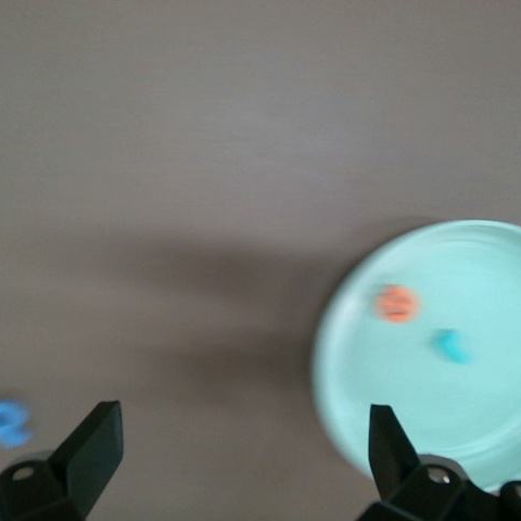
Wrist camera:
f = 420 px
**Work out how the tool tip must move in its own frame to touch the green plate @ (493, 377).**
right 6.8 inches, down 1.7 inches, forward 5.6 inches

